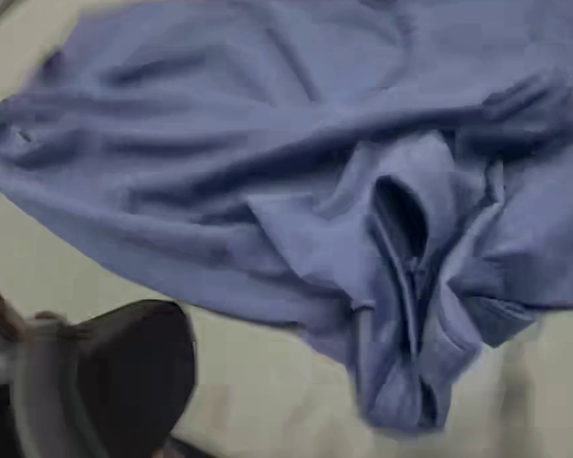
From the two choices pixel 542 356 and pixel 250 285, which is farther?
pixel 250 285

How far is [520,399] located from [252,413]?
11.9cm

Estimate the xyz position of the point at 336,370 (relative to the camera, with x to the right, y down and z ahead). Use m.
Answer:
(0.019, 0.065, 0.167)

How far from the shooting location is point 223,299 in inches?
7.90

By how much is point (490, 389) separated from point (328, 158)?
13.9 centimetres

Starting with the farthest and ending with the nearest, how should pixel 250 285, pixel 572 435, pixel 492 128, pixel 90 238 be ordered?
pixel 90 238
pixel 250 285
pixel 492 128
pixel 572 435

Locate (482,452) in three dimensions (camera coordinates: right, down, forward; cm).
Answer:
(7.2, 10.0, 13.0)

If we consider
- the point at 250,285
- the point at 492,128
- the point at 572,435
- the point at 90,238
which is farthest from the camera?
the point at 90,238

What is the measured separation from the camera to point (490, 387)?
139 millimetres

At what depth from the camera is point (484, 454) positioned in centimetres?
12.9

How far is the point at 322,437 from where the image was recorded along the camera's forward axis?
15.8 centimetres

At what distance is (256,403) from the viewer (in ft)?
0.57

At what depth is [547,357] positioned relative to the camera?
13.3 centimetres

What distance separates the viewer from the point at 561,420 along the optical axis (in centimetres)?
12.0

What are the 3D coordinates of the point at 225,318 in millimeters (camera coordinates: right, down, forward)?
(-33, 47, 197)

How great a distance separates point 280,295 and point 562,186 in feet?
0.49

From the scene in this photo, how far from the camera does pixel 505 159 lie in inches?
6.55

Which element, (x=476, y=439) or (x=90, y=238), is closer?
(x=476, y=439)

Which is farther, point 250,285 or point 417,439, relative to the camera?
point 250,285

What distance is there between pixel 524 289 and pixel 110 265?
23.7 centimetres

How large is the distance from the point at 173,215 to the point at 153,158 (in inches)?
2.01

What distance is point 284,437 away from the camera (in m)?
0.16

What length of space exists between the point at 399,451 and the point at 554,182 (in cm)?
14.5
